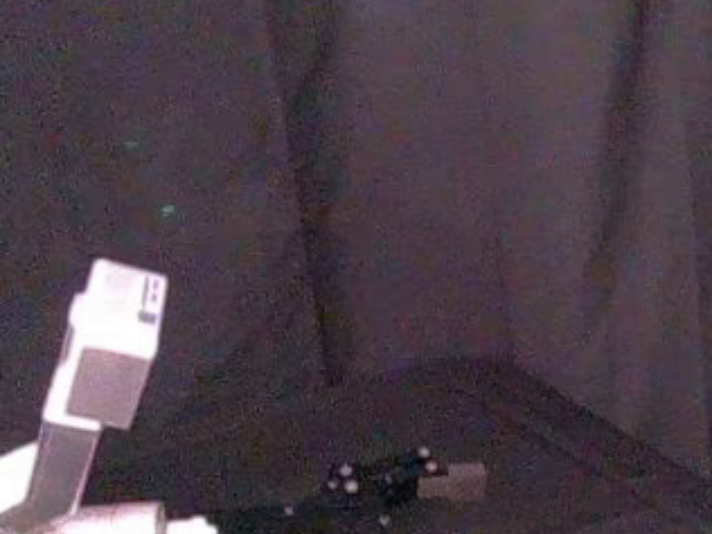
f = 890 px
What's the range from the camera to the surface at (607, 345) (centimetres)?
89.8 centimetres
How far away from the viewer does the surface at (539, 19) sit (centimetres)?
80.6 centimetres
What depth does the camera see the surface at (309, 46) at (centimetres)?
79.1 centimetres
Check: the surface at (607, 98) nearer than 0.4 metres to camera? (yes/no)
no
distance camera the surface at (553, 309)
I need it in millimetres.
892 millimetres
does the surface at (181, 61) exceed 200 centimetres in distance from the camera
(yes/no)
no
